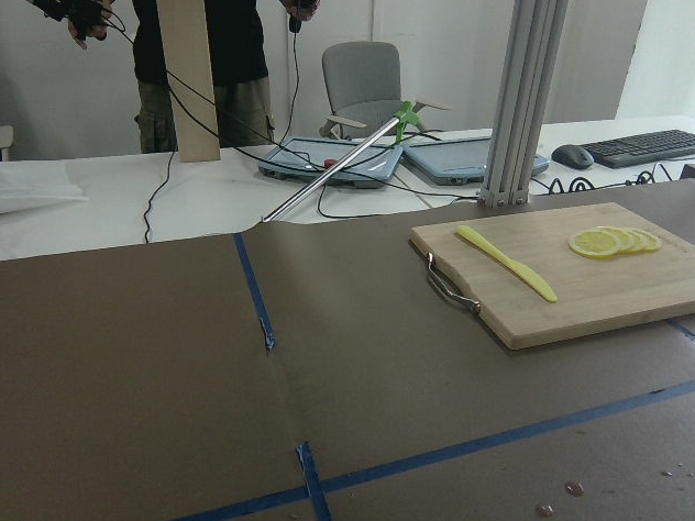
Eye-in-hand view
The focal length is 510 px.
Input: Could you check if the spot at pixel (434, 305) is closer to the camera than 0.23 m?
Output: No.
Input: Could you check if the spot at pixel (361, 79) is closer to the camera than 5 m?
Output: Yes.
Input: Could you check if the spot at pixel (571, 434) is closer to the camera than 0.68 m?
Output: Yes.
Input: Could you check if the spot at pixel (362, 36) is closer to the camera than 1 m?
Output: No.
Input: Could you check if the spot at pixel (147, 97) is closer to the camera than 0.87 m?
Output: No.
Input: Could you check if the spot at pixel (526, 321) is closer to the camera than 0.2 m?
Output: No.
